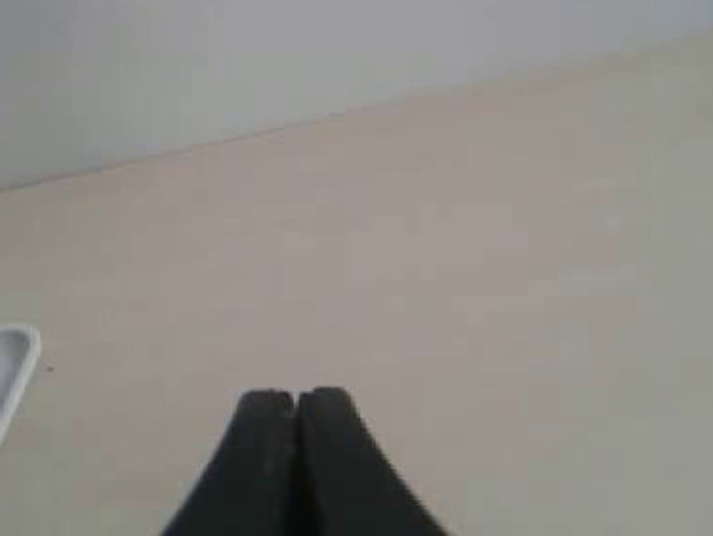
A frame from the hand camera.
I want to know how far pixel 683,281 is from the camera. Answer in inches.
17.8 inches
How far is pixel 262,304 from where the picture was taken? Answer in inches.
19.6 inches
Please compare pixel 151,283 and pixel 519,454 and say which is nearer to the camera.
Pixel 519,454
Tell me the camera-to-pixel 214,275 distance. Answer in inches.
20.8 inches
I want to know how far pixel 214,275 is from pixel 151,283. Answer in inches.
1.5 inches
